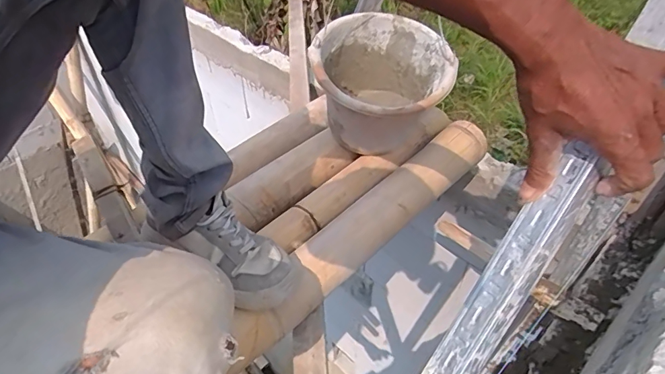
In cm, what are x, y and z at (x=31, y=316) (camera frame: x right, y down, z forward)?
(-20.6, 8.8, 30.0)

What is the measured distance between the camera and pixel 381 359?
2013mm

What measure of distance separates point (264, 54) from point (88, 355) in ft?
3.991

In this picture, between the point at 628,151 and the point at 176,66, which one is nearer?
the point at 628,151

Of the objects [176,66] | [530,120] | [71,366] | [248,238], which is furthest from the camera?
[248,238]

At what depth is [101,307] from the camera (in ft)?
1.000

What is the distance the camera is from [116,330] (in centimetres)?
30.1

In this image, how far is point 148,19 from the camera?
0.425 metres

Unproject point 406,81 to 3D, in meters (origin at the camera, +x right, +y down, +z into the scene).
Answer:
(0.139, -0.200, 0.852)

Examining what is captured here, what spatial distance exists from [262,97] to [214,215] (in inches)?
40.09

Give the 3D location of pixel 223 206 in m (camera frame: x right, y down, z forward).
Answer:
(-0.153, 0.028, 0.619)

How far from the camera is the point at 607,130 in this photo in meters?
0.310

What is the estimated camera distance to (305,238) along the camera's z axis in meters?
0.732

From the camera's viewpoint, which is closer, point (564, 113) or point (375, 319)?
point (564, 113)

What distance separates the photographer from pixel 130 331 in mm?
301

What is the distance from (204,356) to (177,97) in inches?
11.87

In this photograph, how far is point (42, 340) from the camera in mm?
296

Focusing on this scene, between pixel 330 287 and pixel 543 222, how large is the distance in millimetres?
385

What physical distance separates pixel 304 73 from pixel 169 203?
2.361ft

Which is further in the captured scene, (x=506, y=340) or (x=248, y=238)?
(x=506, y=340)

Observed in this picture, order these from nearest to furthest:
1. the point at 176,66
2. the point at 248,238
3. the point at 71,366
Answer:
the point at 71,366 < the point at 176,66 < the point at 248,238

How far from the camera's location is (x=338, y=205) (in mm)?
767

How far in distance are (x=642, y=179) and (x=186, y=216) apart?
48.4 cm
